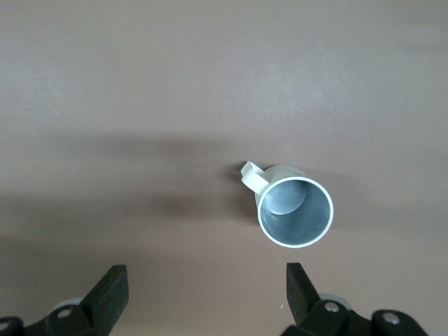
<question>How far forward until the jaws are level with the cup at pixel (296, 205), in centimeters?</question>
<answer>21.2</answer>
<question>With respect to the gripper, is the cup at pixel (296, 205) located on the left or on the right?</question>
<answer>right</answer>
